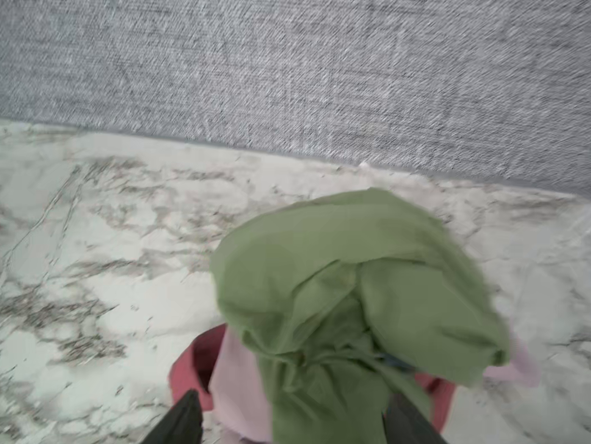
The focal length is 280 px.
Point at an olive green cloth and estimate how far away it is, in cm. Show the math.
Position in the image: (344, 276)
Edges: (262, 380), (494, 312)
Span in the image = √((494 − 262)² + (380 − 312)²) = 242 px
Physical span ≈ 16.0 cm
Depth = focal length × physical span / span in the image = 280 × 16.0 / 242 = 18.5 cm
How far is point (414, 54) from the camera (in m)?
0.36
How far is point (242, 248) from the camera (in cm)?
22.0
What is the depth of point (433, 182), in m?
0.42
